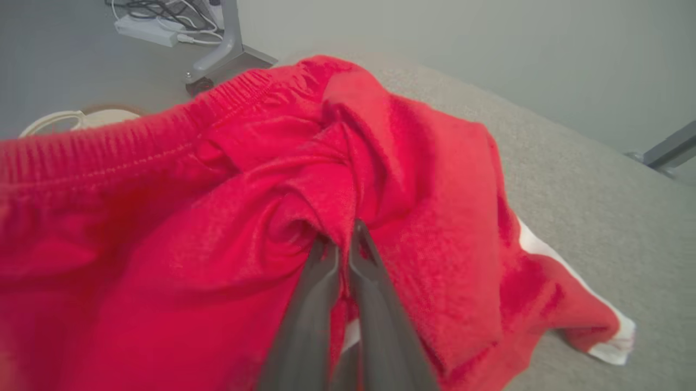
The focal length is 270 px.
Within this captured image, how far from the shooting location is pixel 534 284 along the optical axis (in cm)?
10.9

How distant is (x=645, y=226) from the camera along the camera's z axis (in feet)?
0.574

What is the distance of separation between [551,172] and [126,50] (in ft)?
3.569

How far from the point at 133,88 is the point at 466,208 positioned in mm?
906

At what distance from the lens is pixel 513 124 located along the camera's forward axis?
0.719ft

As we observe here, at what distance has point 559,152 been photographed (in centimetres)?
20.7

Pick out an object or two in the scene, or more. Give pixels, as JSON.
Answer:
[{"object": "garment", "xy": [218, 190]}]

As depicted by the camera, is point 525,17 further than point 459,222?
Yes

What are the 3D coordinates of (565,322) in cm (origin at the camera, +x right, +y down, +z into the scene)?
(8.7, 4.6, 10.4)

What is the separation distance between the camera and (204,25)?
860 millimetres

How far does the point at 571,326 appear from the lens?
0.105 m

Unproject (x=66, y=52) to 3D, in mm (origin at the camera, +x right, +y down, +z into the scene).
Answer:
(-825, -459, 725)

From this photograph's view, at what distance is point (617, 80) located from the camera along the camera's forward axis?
412mm

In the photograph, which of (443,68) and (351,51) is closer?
(351,51)

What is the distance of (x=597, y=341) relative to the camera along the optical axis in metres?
0.111

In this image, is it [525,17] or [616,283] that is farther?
[525,17]

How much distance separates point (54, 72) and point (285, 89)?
39.08 inches

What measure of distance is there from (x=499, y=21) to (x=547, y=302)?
508mm
